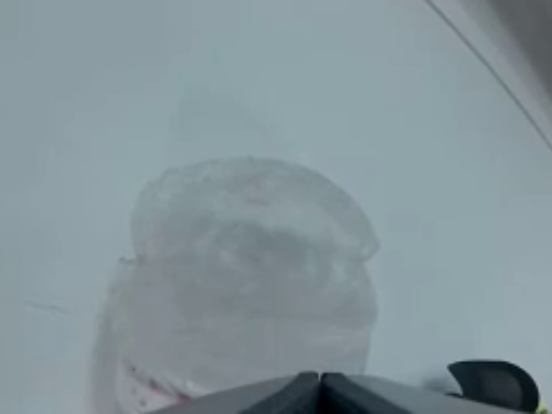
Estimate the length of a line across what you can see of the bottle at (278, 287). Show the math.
Real size ≈ 22.8 cm
Endpoints: (113, 287), (372, 287)
Apparent size = 372 - 113 = 259 px
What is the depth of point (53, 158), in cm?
35.8
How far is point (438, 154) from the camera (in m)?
0.869
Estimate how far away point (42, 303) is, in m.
0.338
